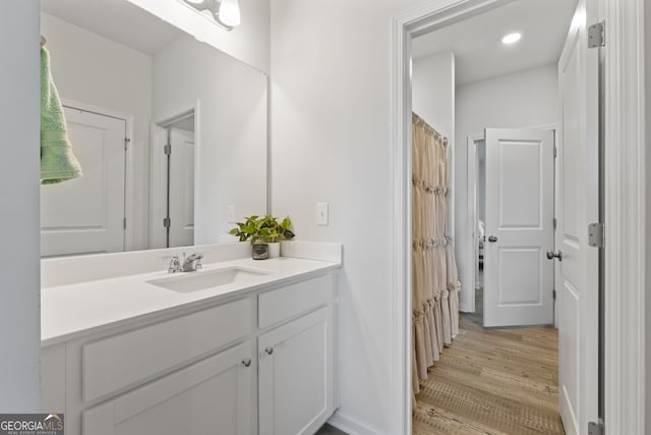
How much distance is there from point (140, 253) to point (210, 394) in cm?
70

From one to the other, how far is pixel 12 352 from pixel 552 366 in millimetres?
2971

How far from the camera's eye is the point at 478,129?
3668 mm

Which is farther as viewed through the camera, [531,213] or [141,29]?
[531,213]

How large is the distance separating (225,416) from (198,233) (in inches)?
34.3

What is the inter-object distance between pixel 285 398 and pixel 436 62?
3364mm

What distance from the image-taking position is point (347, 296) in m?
1.61

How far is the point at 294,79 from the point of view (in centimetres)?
183

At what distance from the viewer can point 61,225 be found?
1.14 m

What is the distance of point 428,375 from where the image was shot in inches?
84.0

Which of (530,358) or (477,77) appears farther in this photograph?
(477,77)

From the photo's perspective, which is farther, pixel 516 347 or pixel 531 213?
pixel 531 213

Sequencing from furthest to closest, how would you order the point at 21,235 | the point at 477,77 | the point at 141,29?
1. the point at 477,77
2. the point at 141,29
3. the point at 21,235

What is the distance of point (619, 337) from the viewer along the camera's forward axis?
0.97 m

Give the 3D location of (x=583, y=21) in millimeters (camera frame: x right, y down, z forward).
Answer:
(1004, -761, 1188)

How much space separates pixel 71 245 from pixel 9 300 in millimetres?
1072

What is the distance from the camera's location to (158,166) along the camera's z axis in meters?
1.43

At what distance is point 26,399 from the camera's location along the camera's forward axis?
0.33 meters

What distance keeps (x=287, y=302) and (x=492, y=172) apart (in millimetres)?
2754

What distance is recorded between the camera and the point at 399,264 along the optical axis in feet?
4.74

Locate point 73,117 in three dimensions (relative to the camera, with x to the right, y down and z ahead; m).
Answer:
(-0.96, -0.38, 1.16)

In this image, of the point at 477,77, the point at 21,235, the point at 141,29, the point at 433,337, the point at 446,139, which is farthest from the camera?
the point at 477,77

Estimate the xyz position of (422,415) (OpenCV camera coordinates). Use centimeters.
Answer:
(55, 111, 171)
